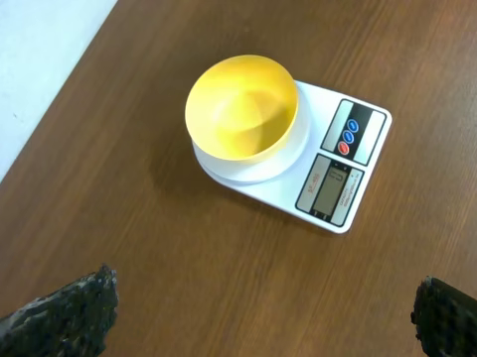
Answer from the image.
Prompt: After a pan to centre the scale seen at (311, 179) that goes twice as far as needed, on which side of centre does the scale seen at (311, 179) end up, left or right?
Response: Left

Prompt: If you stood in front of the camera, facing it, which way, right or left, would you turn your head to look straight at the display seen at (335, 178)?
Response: Left

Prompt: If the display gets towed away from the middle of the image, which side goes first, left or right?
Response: Right

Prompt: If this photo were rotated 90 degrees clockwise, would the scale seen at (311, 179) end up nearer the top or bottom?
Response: Bottom

